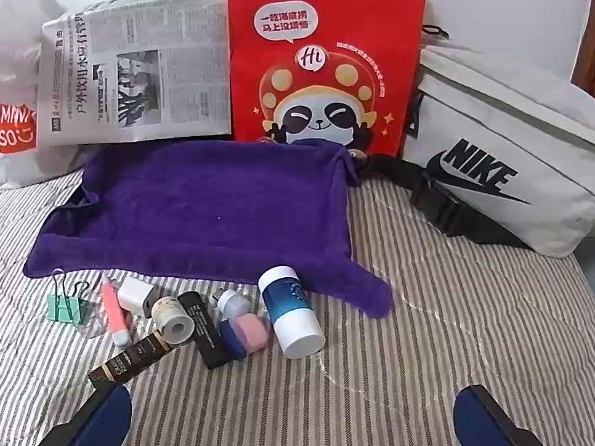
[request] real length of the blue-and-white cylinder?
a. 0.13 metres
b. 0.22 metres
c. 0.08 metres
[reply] c
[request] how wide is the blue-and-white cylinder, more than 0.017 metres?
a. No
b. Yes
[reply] b
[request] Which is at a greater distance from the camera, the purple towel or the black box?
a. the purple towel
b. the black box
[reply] a
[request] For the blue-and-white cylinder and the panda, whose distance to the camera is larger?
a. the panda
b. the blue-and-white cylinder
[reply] a
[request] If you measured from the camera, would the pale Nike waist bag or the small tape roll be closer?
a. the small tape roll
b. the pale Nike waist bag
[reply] a
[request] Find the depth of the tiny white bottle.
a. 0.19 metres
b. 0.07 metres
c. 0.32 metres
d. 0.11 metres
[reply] c
